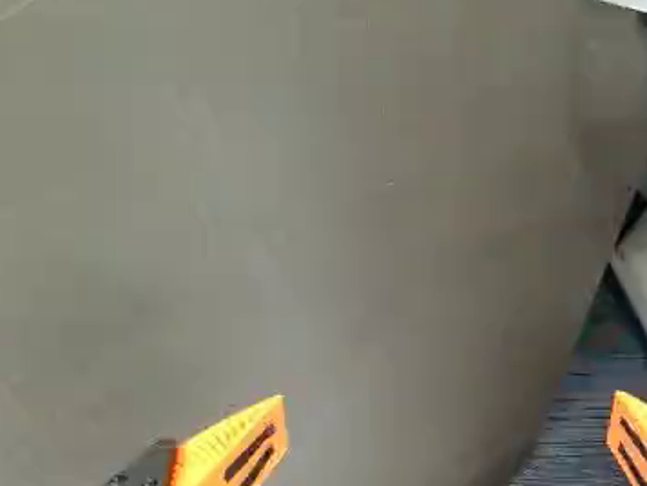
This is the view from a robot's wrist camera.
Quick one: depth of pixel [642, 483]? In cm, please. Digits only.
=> 12.1
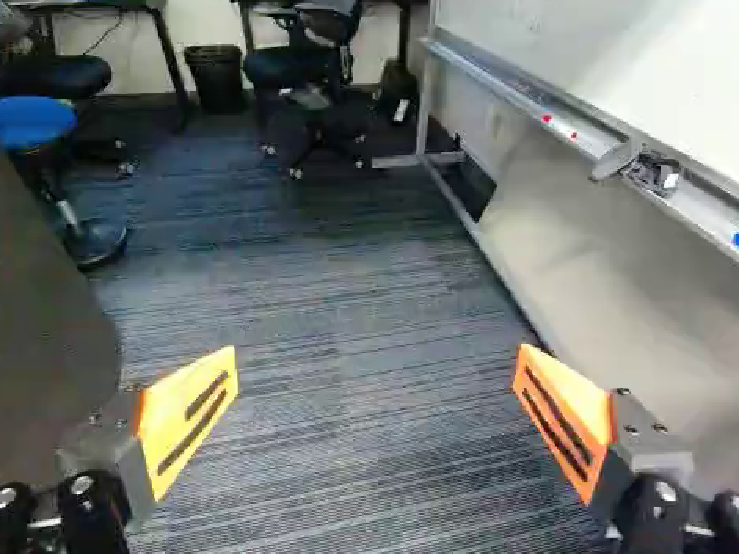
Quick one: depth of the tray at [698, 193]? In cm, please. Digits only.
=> 63.7
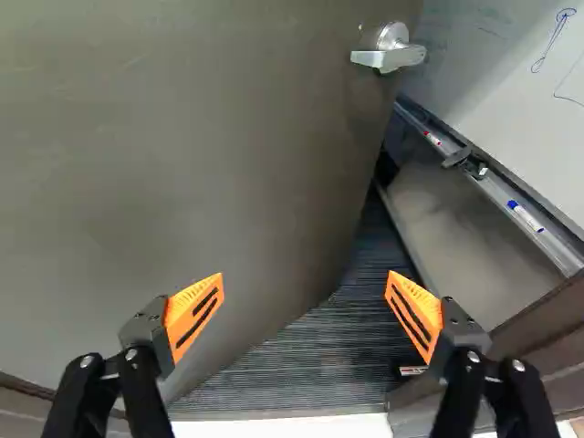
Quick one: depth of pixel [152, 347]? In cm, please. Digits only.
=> 10.8
